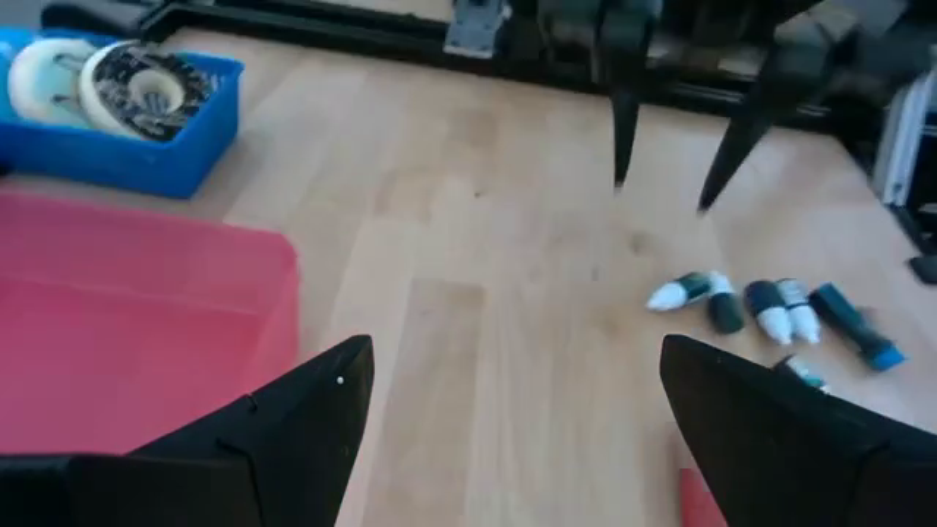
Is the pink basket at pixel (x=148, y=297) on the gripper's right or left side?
Left.
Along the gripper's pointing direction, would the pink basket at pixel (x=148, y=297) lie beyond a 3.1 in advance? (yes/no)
Yes.
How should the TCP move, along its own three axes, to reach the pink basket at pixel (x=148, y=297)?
Left: 8.1 in, down: 2.2 in and forward: 6.4 in.
